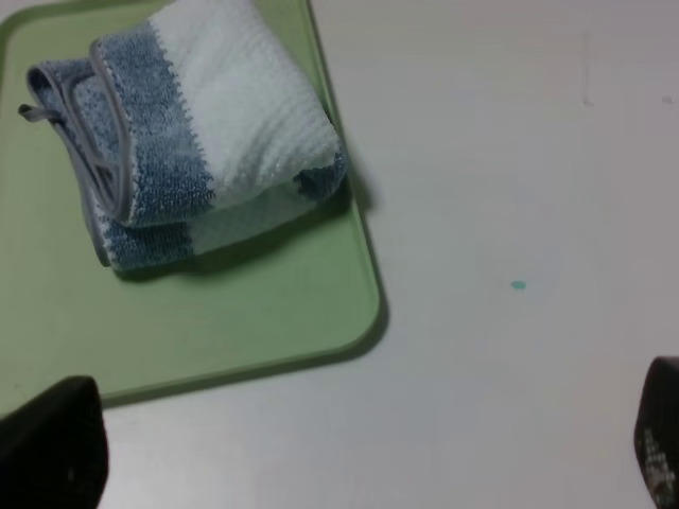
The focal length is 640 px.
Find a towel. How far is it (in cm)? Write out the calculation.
Location: (202, 140)
Endpoints: (78, 181), (306, 77)
Apparent size = sqrt((306 - 78)**2 + (181 - 77)**2) = 251 px
Actual size ~ 16.2 cm
Distance from the camera = focal length * actual size / apparent size = 640 * 16.2 / 251 = 41.3 cm
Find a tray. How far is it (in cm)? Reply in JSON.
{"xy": [286, 299], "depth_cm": 40.9}
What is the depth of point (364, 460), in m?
0.35
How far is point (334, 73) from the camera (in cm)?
52.4
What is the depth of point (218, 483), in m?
0.35
